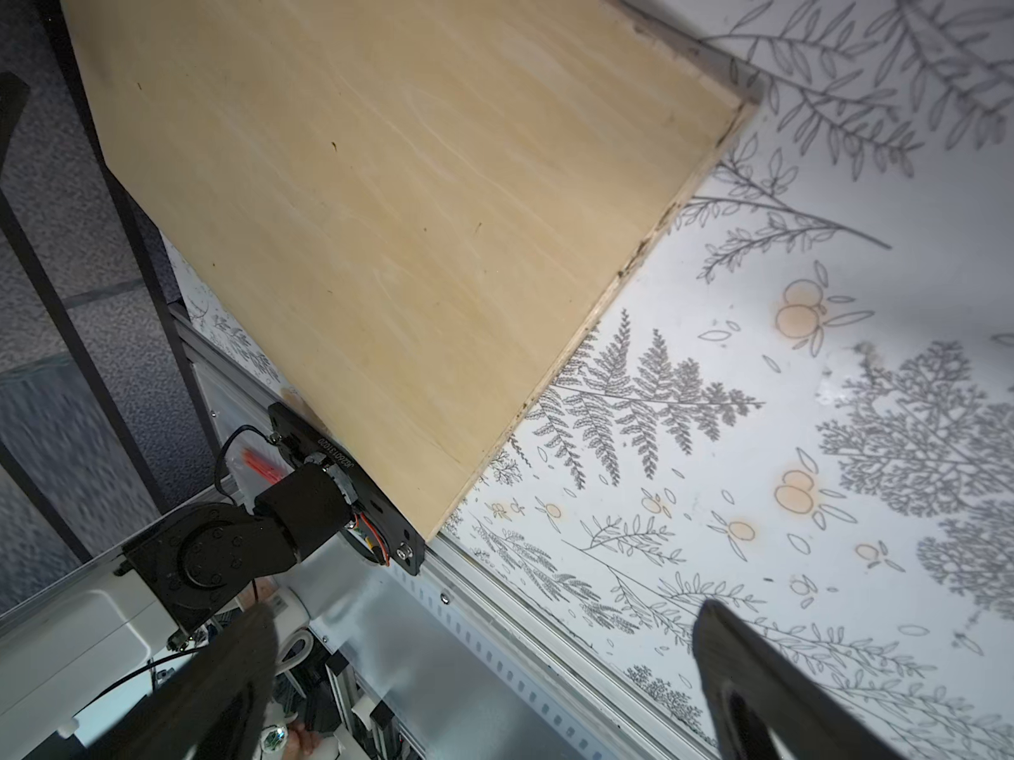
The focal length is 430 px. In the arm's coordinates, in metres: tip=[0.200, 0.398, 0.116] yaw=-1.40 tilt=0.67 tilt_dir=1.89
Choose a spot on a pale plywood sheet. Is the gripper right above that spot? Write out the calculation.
Pale plywood sheet: at (414, 175)
Spot straight below the gripper: (651, 405)
Offset right in the image: about -0.113 m
Offset up in the image: about 0.066 m
Image right, in the arm's axes = (cos(yaw), sin(yaw)) = (cos(-1.40), sin(-1.40)) = (0.170, -0.985)
Image up, in the arm's axes = (-sin(yaw), cos(yaw)) = (0.985, 0.170)
Move = offset right * image right + offset up * image up = -0.113 * (0.170, -0.985) + 0.066 * (0.985, 0.170) = (0.046, 0.123) m
Goal = tip + move = (0.200, 0.398) + (0.046, 0.123) = (0.246, 0.521) m
Distance to move = sqrt(0.046^2 + 0.123^2) = 0.131 m
Lined up (within 0.02 m)? 0.131 >= 0.02, so no
